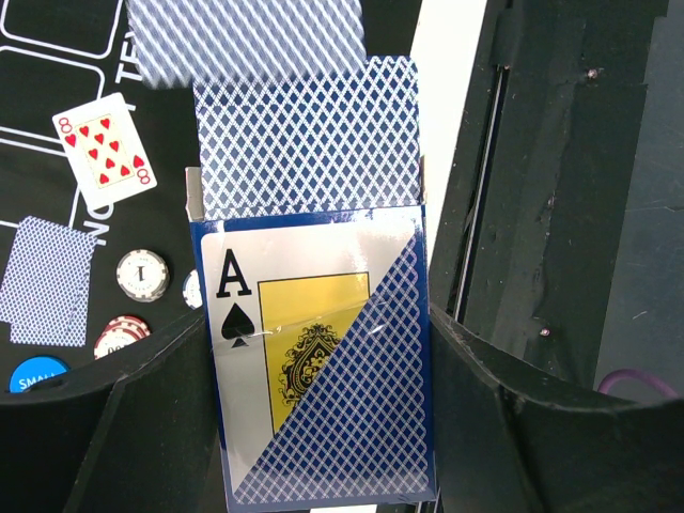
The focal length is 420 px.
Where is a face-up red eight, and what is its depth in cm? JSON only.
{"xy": [104, 150], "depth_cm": 35.9}
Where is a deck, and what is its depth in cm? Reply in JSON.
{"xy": [321, 374], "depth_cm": 12.1}
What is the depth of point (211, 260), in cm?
11.4
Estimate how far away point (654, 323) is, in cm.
39.0
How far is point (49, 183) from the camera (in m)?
0.357
